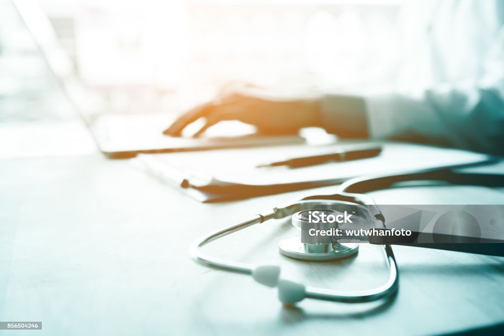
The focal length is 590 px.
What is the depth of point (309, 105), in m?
0.721
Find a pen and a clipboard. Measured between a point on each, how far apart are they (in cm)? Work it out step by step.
Pen: at (328, 158), depth ≈ 53.0 cm
Clipboard: at (283, 179), depth ≈ 46.4 cm
Offset in the image plane ≈ 4.7 cm
Depth offset = 53.0 - 46.4 = 6.6 cm
Straight-line distance = sqrt(offset in the image plane^2 + depth offset^2) = sqrt(4.7^2 + 6.6^2) = 8.1 cm
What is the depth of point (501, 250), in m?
0.332
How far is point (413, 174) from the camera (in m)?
0.455
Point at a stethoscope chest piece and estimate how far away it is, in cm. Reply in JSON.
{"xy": [313, 243], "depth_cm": 34.1}
